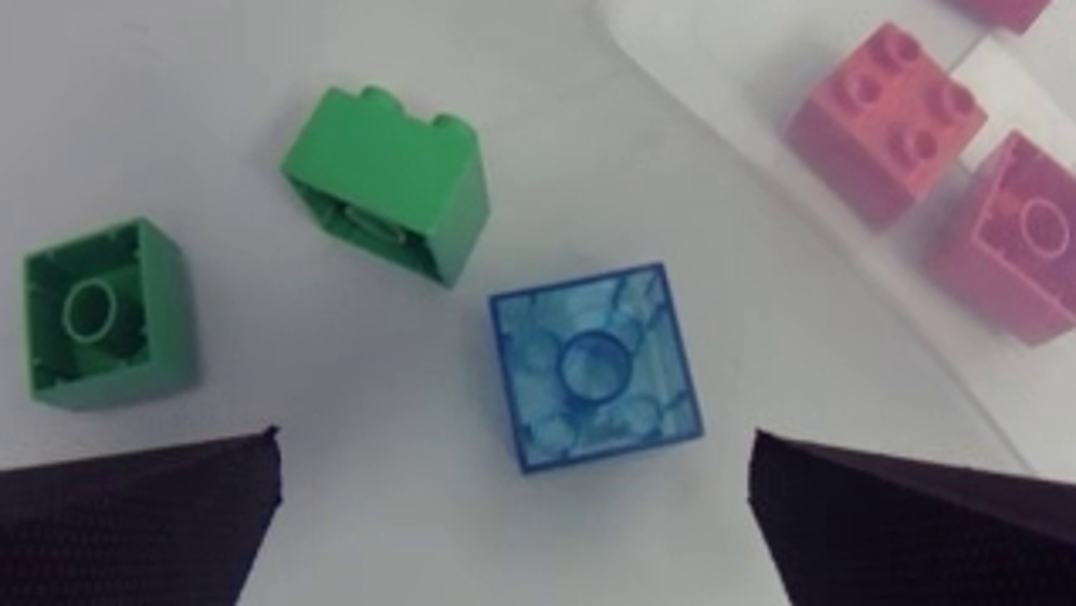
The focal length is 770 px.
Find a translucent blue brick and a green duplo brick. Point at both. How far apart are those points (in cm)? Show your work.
Translucent blue brick: pixel (590, 333), depth ≈ 13.2 cm
Green duplo brick: pixel (106, 296), depth ≈ 14.1 cm
Difference in the image plane ≈ 9.7 cm
Depth difference = 14.1 - 13.2 = 0.9 cm
Total distance = √(difference in the image plane² + depth difference²) = √(9.7² + 0.9²) = 9.7 cm
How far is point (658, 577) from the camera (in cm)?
13.8
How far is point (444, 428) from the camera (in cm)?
14.8
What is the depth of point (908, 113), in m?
0.144
